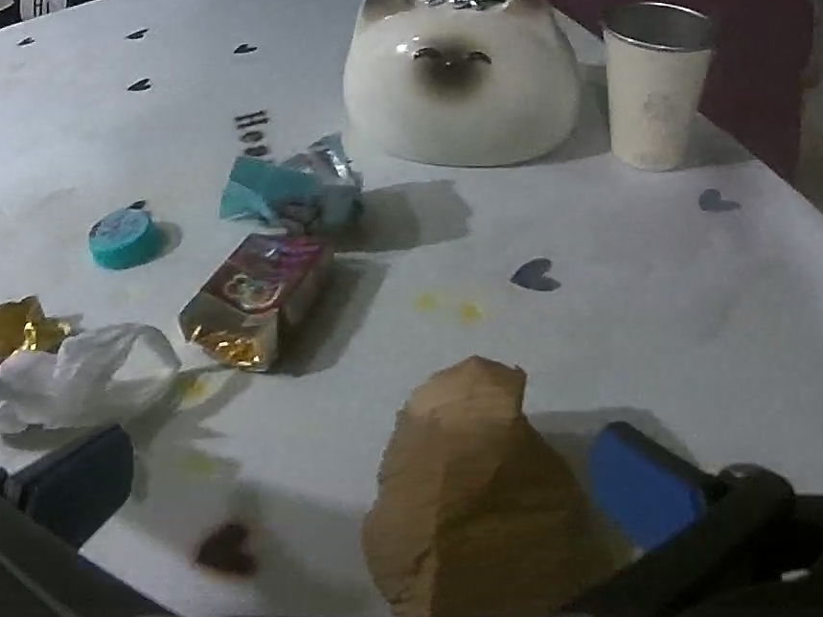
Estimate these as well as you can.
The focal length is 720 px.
**Question:** After turning this image a quarter turn clockwise, is the smooth cat-shaped ceramic above or below the teal lid?
(A) below
(B) above
**Answer:** A

**Question:** Which direction should a lid resting on the teal lid be shifted in the image to cover the smooth cat-shaped ceramic instead, left or right?
(A) right
(B) left
**Answer:** A

**Question:** Is a small cleared corner of the counter enough for the teal lid if it's enough for the smooth cat-shaped ceramic?
(A) no
(B) yes
**Answer:** B

**Question:** If the robot must push one through a tight opening, which is the safer choice, the teal lid or the smooth cat-shaped ceramic?
(A) the smooth cat-shaped ceramic
(B) the teal lid
**Answer:** B

